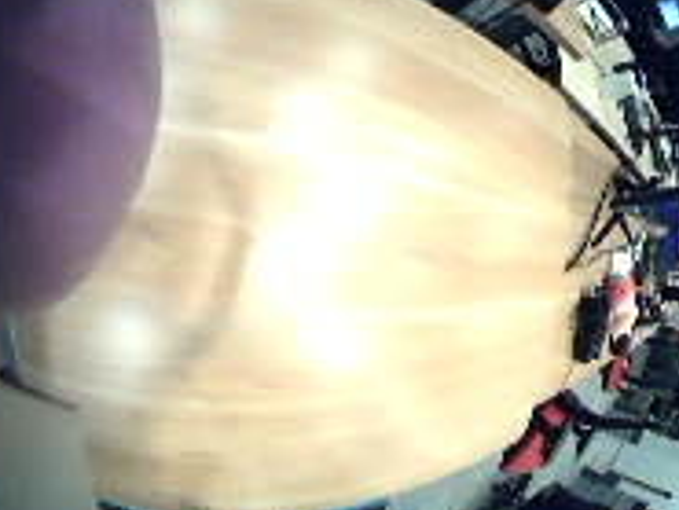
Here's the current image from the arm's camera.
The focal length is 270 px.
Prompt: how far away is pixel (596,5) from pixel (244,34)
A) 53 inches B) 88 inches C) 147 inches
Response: A

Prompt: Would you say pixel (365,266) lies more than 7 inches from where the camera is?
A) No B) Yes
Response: B

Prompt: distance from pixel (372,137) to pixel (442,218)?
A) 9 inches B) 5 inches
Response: B

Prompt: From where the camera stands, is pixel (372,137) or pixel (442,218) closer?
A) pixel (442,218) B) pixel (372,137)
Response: B

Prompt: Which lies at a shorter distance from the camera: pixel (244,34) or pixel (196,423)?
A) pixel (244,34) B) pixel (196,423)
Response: A

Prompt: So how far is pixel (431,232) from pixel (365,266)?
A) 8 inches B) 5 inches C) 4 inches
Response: C

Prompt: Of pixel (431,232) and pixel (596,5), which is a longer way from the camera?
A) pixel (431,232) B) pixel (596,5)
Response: B

